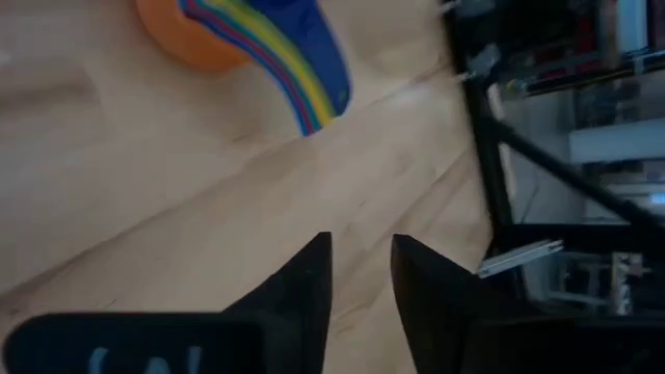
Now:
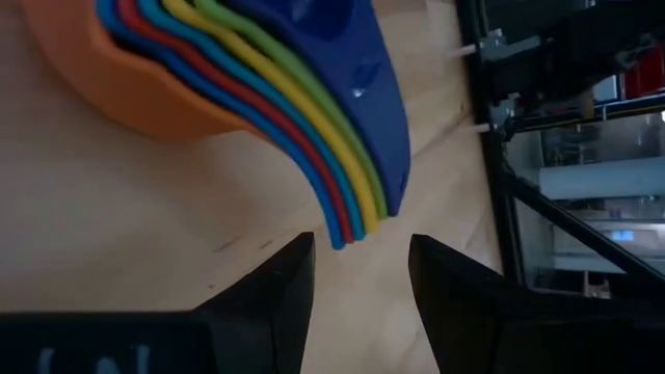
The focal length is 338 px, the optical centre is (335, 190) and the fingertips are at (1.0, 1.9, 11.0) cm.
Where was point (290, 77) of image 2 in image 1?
[264, 29]
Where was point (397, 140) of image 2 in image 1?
[333, 64]
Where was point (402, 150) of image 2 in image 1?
[338, 70]
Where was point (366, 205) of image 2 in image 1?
[318, 107]
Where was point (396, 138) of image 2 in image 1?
[332, 63]
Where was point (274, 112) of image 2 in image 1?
[260, 50]
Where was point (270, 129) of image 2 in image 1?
[260, 59]
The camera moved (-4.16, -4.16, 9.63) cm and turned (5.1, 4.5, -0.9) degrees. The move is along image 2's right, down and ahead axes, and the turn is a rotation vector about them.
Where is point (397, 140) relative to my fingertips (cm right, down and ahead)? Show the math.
In image 1: (333, 64)
Lens distortion: small
With the camera's turn undone = (333, 64) rotated by (-5.1, -4.5, 0.9) degrees = (309, 97)
Parallax in x = 309 − 397 = -88 px
Pixels from centre = 309 − 335 = -26 px
Depth = (focal length × move right − pixels from centre × move ahead) ÷ parallax = (338 × (-4.16) − (-26) × 9.63) ÷ (-88) = (-1406.08 − (-250.38)) ÷ (-88) = -1155.7 ÷ (-88) = 13.1 cm
Right of the camera = (x − centre x) × depth ÷ focal length = (397 − 335) × 13.1 ÷ 338 = 2.4 cm
Down from the camera = (y − centre y) × depth ÷ focal length = (140 − 190) × 13.1 ÷ 338 = -1.9 cm
From the fingertips = (right, down, depth) − fingertips = (2.4, -1.9, 13.1) − (1.0, 1.9, 11.0) = (1.4, -3.8, 2.1) cm
If I closed now, would that point be between the fingertips? no
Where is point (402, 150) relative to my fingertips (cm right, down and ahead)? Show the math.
In image 1: (338, 70)
Lens distortion: small
With the camera's turn undone = (338, 70) rotated by (-5.1, -4.5, 0.9) degrees = (313, 103)
Parallax in x = 313 − 402 = -89 px
Pixels from centre = 313 − 335 = -22 px
Depth = (focal length × move right − pixels from centre × move ahead) ÷ parallax = (338 × (-4.16) − (-22) × 9.63) ÷ (-89) = (-1406.08 − (-211.86)) ÷ (-89) = -1194.22 ÷ (-89) = 13.4 cm
Right of the camera = (x − centre x) × depth ÷ focal length = (402 − 335) × 13.4 ÷ 338 = 2.7 cm
Down from the camera = (y − centre y) × depth ÷ focal length = (150 − 190) × 13.4 ÷ 338 = -1.6 cm
From the fingertips = (right, down, depth) − fingertips = (2.7, -1.6, 13.4) − (1.0, 1.9, 11.0) = (1.7, -3.5, 2.4) cm
If I closed now, would that point be between the fingertips? no
